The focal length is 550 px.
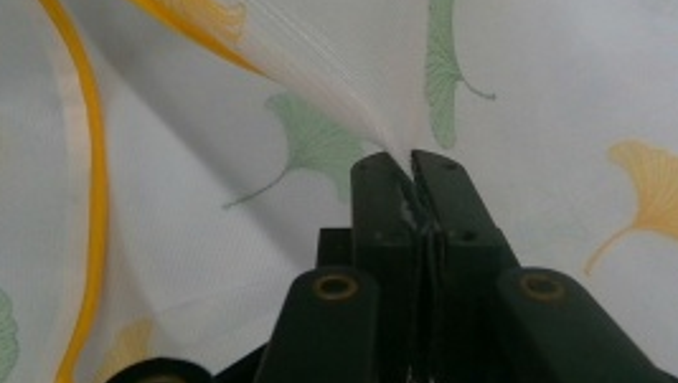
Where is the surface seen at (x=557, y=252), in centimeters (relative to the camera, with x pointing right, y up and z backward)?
(7.5, -2.1, -18.9)

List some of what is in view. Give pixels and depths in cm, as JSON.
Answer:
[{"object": "orange zipper", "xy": [97, 178], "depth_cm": 22.8}]

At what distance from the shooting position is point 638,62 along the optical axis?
0.207 m

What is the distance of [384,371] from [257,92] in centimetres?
16.9

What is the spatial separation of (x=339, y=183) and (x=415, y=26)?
74 millimetres

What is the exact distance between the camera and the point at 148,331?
20.5 centimetres

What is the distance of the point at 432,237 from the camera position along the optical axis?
8.2 centimetres

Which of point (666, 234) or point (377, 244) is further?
point (666, 234)

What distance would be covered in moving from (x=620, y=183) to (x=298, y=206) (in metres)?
0.117

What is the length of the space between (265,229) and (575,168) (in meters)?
0.116

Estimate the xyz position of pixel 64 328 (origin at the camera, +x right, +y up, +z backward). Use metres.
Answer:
(-0.101, -0.051, -0.210)

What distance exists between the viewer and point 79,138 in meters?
0.235

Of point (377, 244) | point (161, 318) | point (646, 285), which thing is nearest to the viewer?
point (377, 244)

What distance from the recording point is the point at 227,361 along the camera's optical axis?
195 mm

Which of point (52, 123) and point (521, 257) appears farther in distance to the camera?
point (52, 123)

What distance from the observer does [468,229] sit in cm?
8.1

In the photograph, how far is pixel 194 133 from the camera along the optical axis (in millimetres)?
228

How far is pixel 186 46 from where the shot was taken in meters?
0.241
